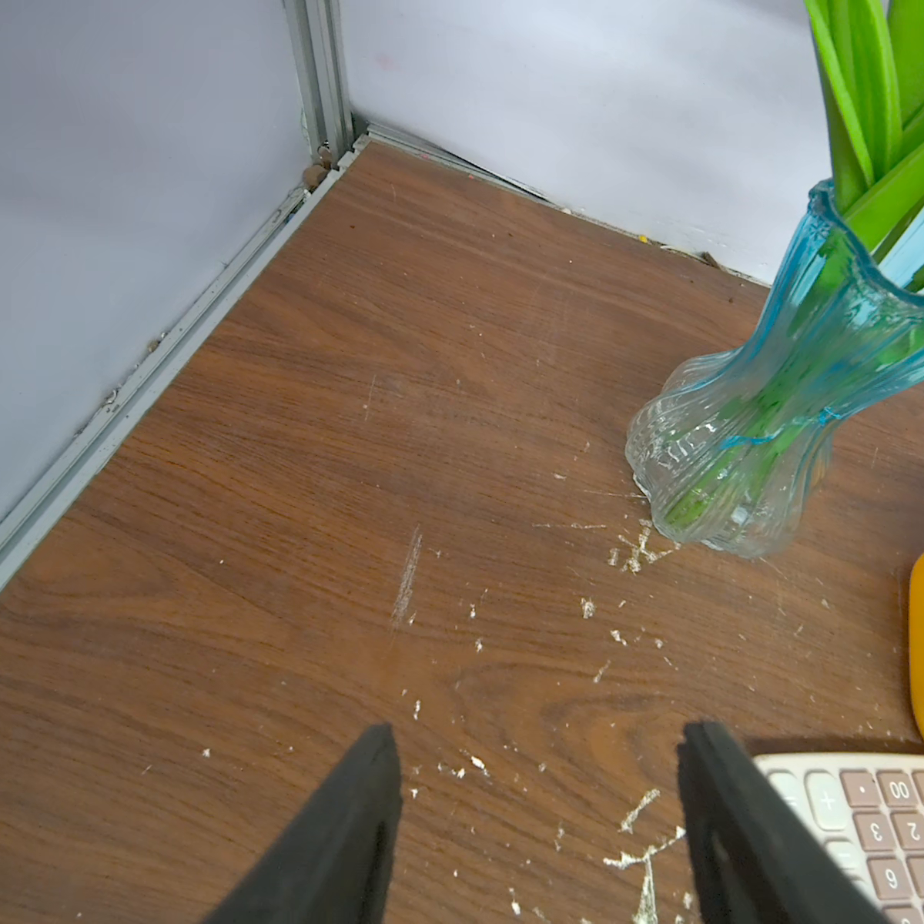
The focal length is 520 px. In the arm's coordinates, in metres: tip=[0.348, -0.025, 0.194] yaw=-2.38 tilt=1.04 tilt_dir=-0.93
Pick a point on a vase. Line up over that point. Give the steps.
Vase: at (731, 437)
Going straight down, the gripper lands at: (460, 783)
Error right in the picture ≈ 0.121 m
Error up in the picture ≈ 0.140 m
Picture right, in the arm's axes = (cos(yaw), sin(yaw)) = (cos(-2.38), sin(-2.38)) = (-0.724, -0.690)
Picture up, in the arm's axes = (-sin(yaw), cos(yaw)) = (0.690, -0.724)
Move = error right × picture right + error up × picture up = 0.121 × (-0.724, -0.690) + 0.140 × (0.690, -0.724) = (0.009, -0.185) m
Goal = tip + move = (0.348, -0.025) + (0.009, -0.185) = (0.357, -0.210) m
Distance to move = √(0.009² + (-0.185)²) = 0.185 m
Lined up already (within 0.02 m)? 0.185 ≥ 0.02, so no
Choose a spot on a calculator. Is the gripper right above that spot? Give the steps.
Calculator: at (880, 806)
Going straight down, the gripper lands at: (460, 783)
Error right in the picture ≈ 0.210 m
Error up in the picture ≈ -0.011 m
Picture right, in the arm's axes = (cos(yaw), sin(yaw)) = (cos(-2.38), sin(-2.38)) = (-0.724, -0.690)
Picture up, in the arm's axes = (-sin(yaw), cos(yaw)) = (0.690, -0.724)
Move = error right × picture right + error up × picture up = 0.210 × (-0.724, -0.690) + (-0.011) × (0.690, -0.724) = (-0.160, -0.137) m
Goal = tip + move = (0.348, -0.025) + (-0.160, -0.137) = (0.188, -0.162) m
Distance to move = √((-0.160)² + (-0.137)²) = 0.211 m
Lined up (within 0.02 m)? 0.211 ≥ 0.02, so no
